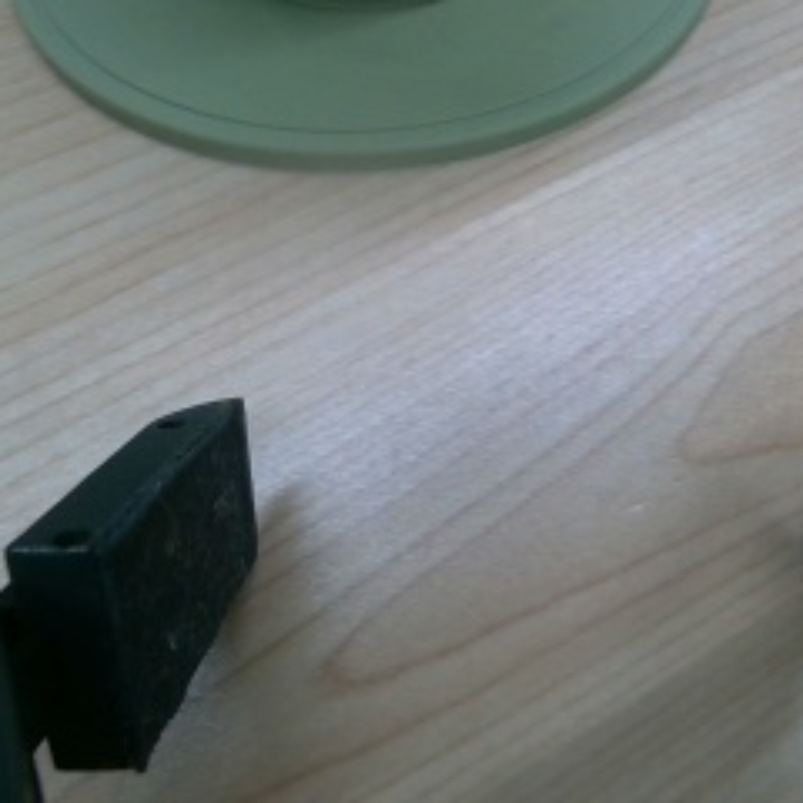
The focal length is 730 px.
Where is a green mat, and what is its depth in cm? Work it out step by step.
Position in the image: (369, 85)
Edges: (71, 85), (634, 85)
Size in pixels = 634 - 71 = 563 px
Physical size ≈ 10.8 cm
Depth = focal length * physical size / size in pixels = 730 * 10.8 / 563 = 14.0 cm
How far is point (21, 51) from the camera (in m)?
0.147
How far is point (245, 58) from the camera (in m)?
0.140
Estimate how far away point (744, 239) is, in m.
0.126
